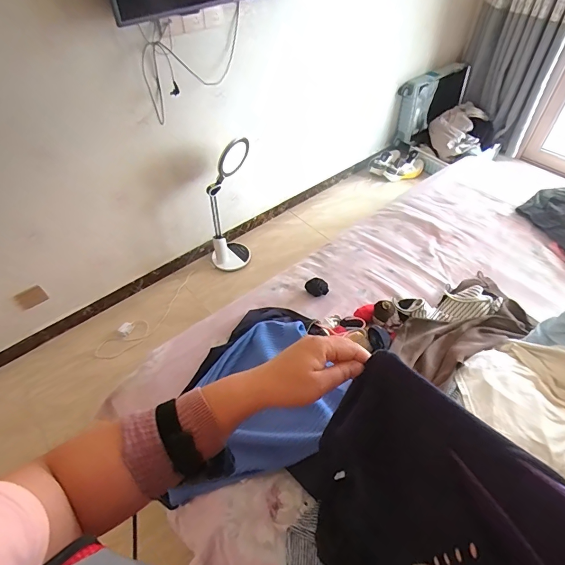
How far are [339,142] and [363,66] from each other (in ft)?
1.326

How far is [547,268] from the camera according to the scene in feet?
3.966

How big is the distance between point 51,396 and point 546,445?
65.15 inches

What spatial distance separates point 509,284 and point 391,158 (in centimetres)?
134.1

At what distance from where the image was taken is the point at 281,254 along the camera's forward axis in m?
1.948

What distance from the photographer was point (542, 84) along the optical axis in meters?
2.006

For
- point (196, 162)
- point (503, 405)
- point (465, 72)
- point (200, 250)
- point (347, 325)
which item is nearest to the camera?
point (503, 405)

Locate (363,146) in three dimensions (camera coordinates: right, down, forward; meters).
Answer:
(0.499, -0.841, 2.304)

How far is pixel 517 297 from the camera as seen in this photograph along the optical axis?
115.2cm

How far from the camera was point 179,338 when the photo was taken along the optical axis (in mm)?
1113

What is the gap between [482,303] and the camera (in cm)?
108.6

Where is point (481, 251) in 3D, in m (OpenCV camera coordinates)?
(0.675, -0.104, 1.267)

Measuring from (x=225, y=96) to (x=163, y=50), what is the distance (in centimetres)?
33.5

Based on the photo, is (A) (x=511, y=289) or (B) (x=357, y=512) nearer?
(B) (x=357, y=512)

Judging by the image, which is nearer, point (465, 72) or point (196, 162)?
point (196, 162)

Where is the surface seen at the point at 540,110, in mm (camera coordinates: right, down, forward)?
(1438, -957, 2080)

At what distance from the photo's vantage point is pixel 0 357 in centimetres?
157.9

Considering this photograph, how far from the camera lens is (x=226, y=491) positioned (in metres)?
0.836

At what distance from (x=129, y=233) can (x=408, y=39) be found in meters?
1.717

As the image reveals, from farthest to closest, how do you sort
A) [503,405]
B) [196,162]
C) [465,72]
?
[465,72] → [196,162] → [503,405]

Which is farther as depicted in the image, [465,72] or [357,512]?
[465,72]

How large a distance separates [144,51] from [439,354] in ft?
4.147

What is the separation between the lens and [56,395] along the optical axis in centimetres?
151.7
